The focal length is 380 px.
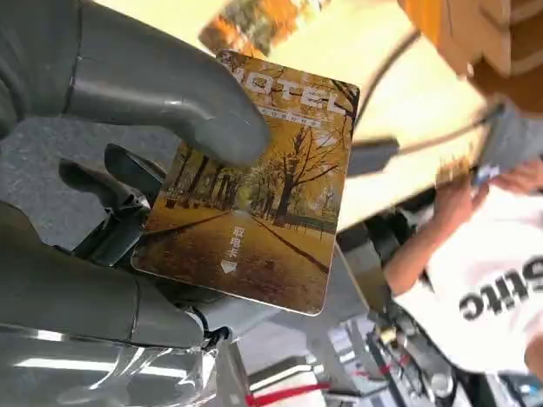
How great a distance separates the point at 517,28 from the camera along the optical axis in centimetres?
19.7

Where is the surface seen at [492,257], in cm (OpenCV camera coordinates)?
(47.8, 11.8, 82.9)

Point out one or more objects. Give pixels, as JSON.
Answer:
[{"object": "card", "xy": [254, 189]}]

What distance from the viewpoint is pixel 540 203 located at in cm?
82.6

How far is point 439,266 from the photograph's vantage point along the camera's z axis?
86.5cm

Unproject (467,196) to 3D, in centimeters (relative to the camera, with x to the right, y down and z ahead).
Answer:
(34.1, -1.1, 66.4)

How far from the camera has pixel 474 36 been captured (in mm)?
209

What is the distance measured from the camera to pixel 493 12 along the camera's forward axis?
0.607 ft

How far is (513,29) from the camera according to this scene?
0.646 feet

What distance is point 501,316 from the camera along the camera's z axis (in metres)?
0.824

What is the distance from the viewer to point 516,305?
812mm
